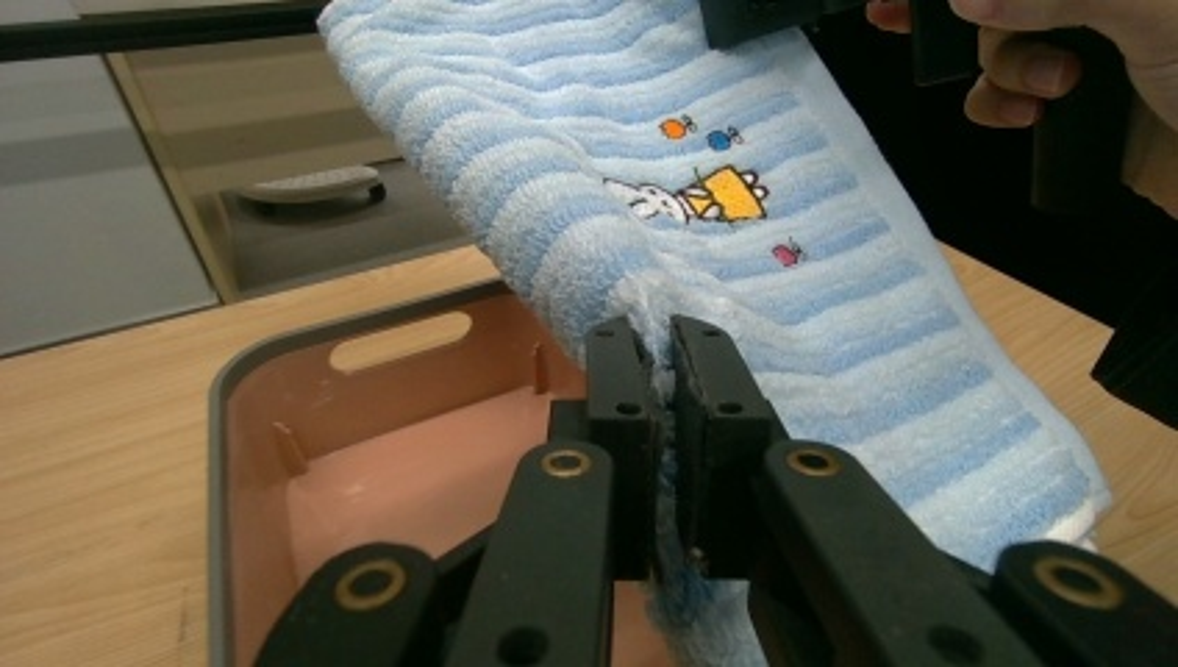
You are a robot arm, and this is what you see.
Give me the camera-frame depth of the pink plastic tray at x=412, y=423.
about 38.9 centimeters
